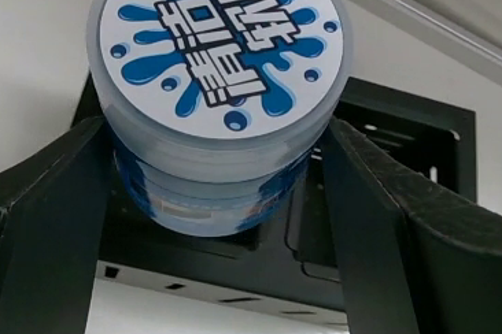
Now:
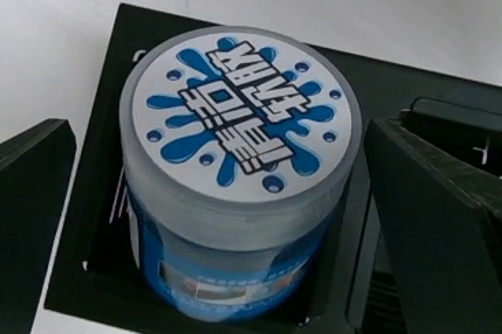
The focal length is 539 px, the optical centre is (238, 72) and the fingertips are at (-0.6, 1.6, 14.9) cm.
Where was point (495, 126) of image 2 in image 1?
[378, 108]
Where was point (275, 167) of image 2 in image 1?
[242, 102]
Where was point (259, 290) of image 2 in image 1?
[225, 215]
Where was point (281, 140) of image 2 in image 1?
[256, 72]
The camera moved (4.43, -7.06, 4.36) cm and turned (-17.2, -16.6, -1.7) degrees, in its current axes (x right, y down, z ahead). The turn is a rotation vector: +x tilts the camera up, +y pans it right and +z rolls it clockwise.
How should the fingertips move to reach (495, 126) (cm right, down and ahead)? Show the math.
Match in image 1: (378, 108)
Lens distortion: small
With the camera's turn undone = (378, 108) rotated by (17.2, 16.6, 1.7) degrees = (573, -56)
Shift in y = -56 − 126 = -182 px
Pixels from centre = -56 − 72 = -128 px
Depth = (focal length × move down − pixels from centre × move ahead) / shift = (539 × (-7.06) − (-128) × 4.36) / (-182) = (-3805.34 − (-558.08)) / (-182) = -3247.26 / (-182) = 17.8 cm
Right of the camera = (x − centre x) × depth / focal length = (495 − 238) × 17.8 / 539 = 8.5 cm
Down from the camera = (y − centre y) × depth / focal length = (126 − 72) × 17.8 / 539 = 1.8 cm
From the fingertips = (right, down, depth) − fingertips = (8.5, 1.8, 17.8) − (-0.6, 1.6, 14.9) = (9.1, 0.2, 2.9) cm
Between the fingers? no
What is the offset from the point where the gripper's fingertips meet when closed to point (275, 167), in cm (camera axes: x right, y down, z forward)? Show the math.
Match in image 1: (242, 102)
Lens distortion: small
With the camera's turn undone = (242, 102) rotated by (17.2, 16.6, 1.7) degrees = (408, -64)
Shift in y = -64 − 167 = -231 px
Pixels from centre = -64 − 72 = -136 px
Depth = (focal length × move down − pixels from centre × move ahead) / shift = (539 × (-7.06) − (-136) × 4.36) / (-231) = (-3805.34 − (-592.96)) / (-231) = -3212.38 / (-231) = 13.9 cm
Right of the camera = (x − centre x) × depth / focal length = (275 − 238) × 13.9 / 539 = 1.0 cm
Down from the camera = (y − centre y) × depth / focal length = (167 − 72) × 13.9 / 539 = 2.4 cm
From the fingertips = (right, down, depth) − fingertips = (1.0, 2.4, 13.9) − (-0.6, 1.6, 14.9) = (1.6, 0.8, -1.0) cm
Between the fingers? yes
